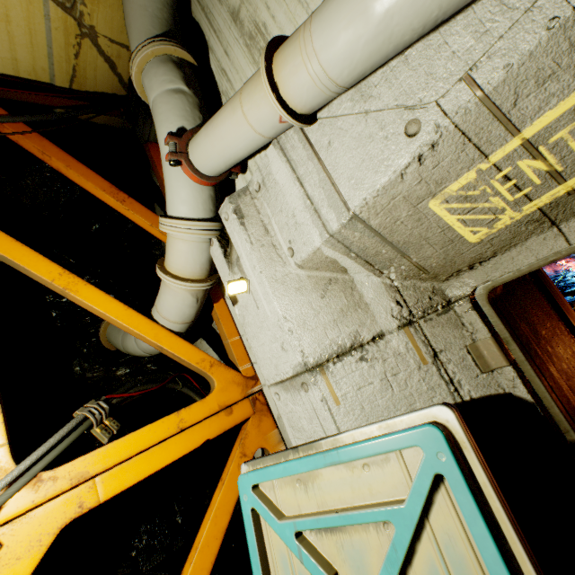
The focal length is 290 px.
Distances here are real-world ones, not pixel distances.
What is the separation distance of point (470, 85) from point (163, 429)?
10.8 ft

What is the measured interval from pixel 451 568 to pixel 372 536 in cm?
37

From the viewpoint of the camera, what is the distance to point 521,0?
1.02m

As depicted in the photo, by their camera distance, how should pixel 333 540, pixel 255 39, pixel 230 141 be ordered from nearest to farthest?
pixel 333 540, pixel 230 141, pixel 255 39

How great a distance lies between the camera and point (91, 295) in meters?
2.93

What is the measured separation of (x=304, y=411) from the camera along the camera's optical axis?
2.22m

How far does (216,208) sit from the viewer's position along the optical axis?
2.76m

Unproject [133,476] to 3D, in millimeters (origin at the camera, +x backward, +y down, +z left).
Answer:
(-2467, 1623, 1322)

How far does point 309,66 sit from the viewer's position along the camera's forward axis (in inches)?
55.0

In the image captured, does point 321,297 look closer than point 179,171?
Yes

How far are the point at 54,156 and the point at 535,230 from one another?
4.62 meters

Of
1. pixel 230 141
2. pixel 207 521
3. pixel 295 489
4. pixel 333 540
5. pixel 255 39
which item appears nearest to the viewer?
pixel 333 540

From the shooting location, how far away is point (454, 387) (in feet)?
6.02

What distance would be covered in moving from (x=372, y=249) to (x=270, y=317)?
950mm

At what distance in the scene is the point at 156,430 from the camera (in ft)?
8.86

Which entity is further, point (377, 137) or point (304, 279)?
point (304, 279)

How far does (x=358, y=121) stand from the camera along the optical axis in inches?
61.9

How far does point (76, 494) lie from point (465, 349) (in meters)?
3.07

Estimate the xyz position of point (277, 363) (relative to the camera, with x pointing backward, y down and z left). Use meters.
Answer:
(-2.37, 0.63, 0.09)

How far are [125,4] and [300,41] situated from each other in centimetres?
245

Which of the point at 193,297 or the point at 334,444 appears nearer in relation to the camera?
the point at 334,444

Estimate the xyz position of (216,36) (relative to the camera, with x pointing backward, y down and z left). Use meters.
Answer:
(-2.81, -2.46, 0.69)

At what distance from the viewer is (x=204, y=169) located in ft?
8.01
